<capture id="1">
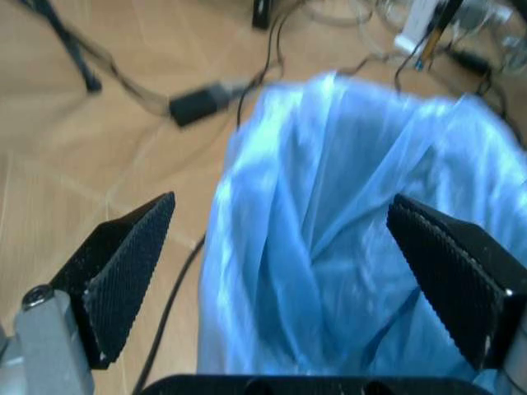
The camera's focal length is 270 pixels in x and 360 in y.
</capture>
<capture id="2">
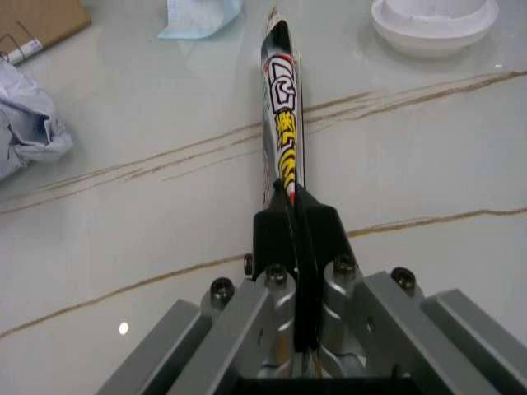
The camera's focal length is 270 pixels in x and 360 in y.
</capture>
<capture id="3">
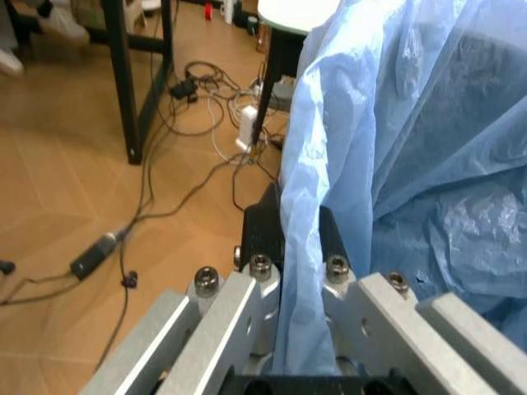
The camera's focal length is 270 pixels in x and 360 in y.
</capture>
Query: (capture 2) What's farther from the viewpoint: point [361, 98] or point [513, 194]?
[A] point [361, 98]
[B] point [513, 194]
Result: [A]
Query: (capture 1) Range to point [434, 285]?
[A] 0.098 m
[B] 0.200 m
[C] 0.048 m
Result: [A]
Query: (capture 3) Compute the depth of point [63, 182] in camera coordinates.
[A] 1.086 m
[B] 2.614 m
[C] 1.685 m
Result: [A]
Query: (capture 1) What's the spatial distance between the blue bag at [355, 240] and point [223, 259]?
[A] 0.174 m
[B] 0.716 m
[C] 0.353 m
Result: [A]
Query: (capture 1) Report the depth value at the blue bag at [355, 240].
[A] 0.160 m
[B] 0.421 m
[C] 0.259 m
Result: [C]
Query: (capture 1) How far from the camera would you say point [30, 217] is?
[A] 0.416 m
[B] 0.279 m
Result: [A]
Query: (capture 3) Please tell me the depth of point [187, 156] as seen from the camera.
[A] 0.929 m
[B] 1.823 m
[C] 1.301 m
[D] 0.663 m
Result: [C]
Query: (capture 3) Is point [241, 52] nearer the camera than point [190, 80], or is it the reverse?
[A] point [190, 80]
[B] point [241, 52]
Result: [A]
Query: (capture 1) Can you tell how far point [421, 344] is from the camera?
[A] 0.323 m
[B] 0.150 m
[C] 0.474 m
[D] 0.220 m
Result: [D]
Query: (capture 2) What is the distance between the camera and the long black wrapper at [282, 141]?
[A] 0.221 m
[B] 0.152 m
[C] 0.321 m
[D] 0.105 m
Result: [B]
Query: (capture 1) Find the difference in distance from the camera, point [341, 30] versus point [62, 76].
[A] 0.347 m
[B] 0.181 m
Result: [A]
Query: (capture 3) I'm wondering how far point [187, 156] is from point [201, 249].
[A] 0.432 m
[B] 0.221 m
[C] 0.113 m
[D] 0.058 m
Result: [A]
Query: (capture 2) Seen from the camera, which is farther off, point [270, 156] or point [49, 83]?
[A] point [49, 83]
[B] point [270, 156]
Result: [A]
